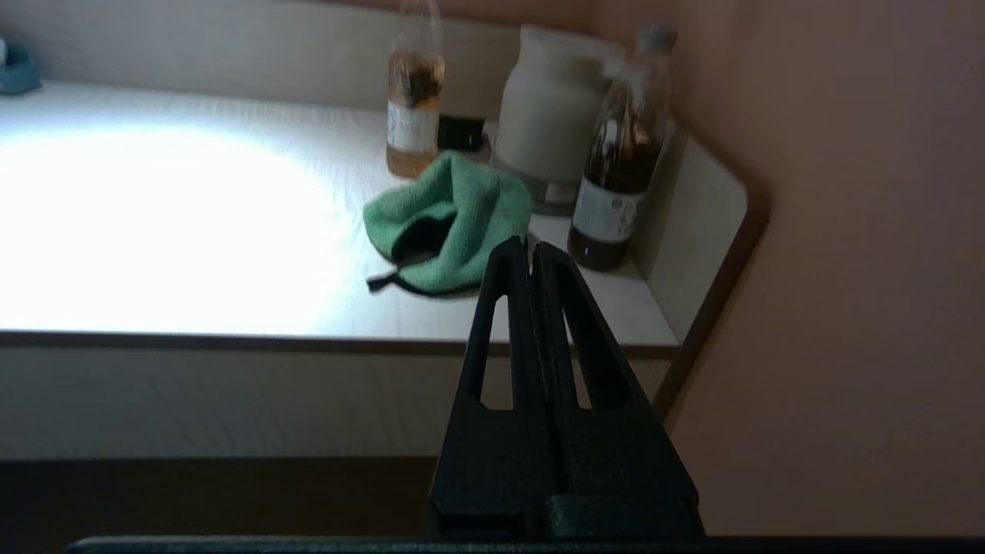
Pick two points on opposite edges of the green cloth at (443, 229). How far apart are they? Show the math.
Real size ≈ 14.8 cm
Endpoints: (394, 263), (519, 179)
Apparent size = √((519 - 394)² + (263 - 179)²) = 151 px
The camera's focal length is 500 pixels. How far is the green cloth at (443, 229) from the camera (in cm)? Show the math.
Distance = focal length × real size / apparent size = 500 × 14.8 / 151 = 49.0 cm
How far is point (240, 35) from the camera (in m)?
0.71
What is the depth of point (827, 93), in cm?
31.8
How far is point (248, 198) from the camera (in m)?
0.54
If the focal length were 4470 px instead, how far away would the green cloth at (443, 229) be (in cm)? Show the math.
Distance = focal length × real size / apparent size = 4470 × 14.8 / 151 = 438.1 cm
